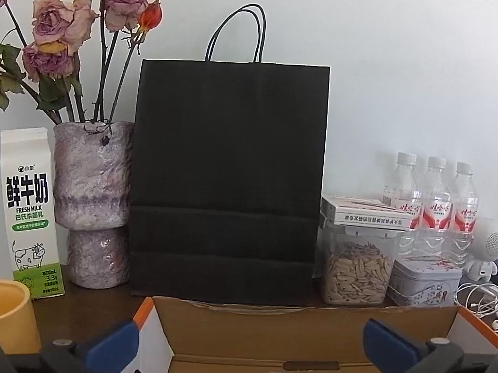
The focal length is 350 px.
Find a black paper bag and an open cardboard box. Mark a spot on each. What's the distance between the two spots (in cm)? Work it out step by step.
Black paper bag: at (230, 178), depth ≈ 44.7 cm
Open cardboard box: at (300, 334), depth ≈ 33.0 cm
Gap in the image plane ≈ 18.4 cm
Depth gap = 44.7 − 33.0 = 11.7 cm
Total distance = √(gap in the image plane² + depth gap²) = √(18.4² + 11.7²) = 21.8 cm
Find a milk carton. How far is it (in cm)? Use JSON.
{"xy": [29, 211], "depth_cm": 39.3}
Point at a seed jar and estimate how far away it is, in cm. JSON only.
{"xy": [357, 268], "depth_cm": 47.0}
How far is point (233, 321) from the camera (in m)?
0.33
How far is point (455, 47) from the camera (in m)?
0.51
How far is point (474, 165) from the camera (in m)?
0.56
